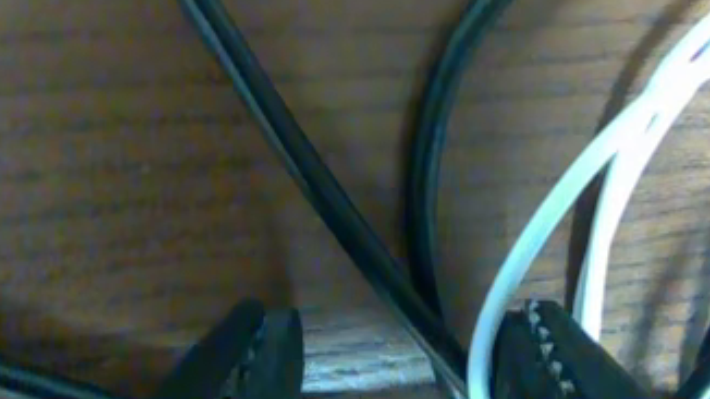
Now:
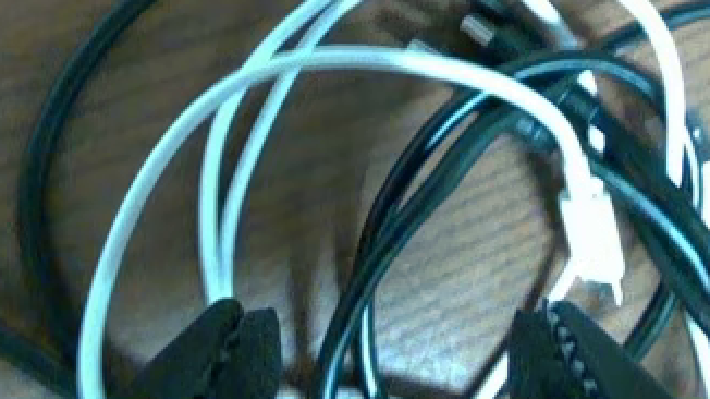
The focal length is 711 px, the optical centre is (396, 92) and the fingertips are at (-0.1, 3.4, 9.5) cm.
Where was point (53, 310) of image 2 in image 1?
[419, 249]
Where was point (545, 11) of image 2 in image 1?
out of view
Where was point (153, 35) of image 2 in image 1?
out of view
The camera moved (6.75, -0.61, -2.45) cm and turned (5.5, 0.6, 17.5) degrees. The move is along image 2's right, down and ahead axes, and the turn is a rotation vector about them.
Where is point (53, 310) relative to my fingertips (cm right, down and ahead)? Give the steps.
Match in image 1: (419, 249)
Lens distortion: small
With the camera's turn undone = (419, 249) rotated by (-5.5, -0.6, -17.5) degrees = (470, 308)
Shift in x = 470 − 53 = 417 px
Pixels from centre = 470 − 396 = 74 px
Depth = (focal length × move right − pixels from centre × move ahead) / shift = (711 × 6.75 − 74 × (-2.45)) / 417 = (4799.25 − (-181.3)) / 417 = 4980.55 / 417 = 11.9 cm
Right of the camera = (x − centre x) × depth / focal length = (53 − 396) × 11.9 / 711 = -5.7 cm
Down from the camera = (y − centre y) × depth / focal length = (310 − 92) × 11.9 / 711 = 3.6 cm
From the fingertips = (right, down, depth) − fingertips = (-5.7, 3.6, 11.9) − (-0.1, 3.4, 9.5) = (-5.6, 0.2, 2.4) cm
Between the fingers? no
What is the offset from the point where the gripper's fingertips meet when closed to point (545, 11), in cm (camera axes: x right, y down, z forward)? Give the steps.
Match in image 1: out of view, so can't triangulate
Depth ≈ 14.7 cm
Right of the camera = (x − centre x) × depth / focal length = (545 − 396) × 14.7 / 711 = 3.1 cm
Down from the camera = (y − centre y) × depth / focal length = (11 − 92) × 14.7 / 711 = -1.7 cm
From the fingertips = (right, down, depth) − fingertips = (3.1, -1.7, 14.7) − (-0.1, 3.4, 9.5) = (3.2, -5.1, 5.2) cm
Between the fingers? no
